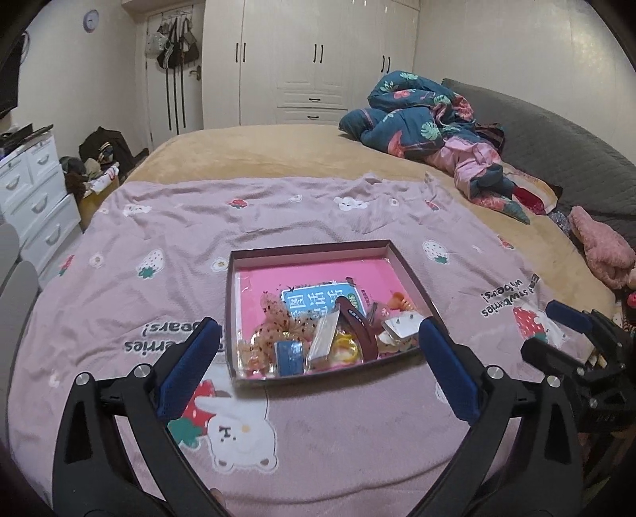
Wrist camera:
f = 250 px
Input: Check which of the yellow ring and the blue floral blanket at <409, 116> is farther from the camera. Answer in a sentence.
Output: Ranking the yellow ring and the blue floral blanket at <409, 116> by depth, the farther comes out as the blue floral blanket.
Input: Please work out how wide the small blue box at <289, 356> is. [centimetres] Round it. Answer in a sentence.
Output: The small blue box at <289, 356> measures 3 centimetres across.
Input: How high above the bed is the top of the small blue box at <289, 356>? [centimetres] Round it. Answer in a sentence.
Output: Measured up from the bed, the highest point of the small blue box at <289, 356> is at 3 centimetres.
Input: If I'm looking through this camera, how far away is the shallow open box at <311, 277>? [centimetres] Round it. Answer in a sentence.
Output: In camera coordinates, the shallow open box at <311, 277> has a depth of 42 centimetres.
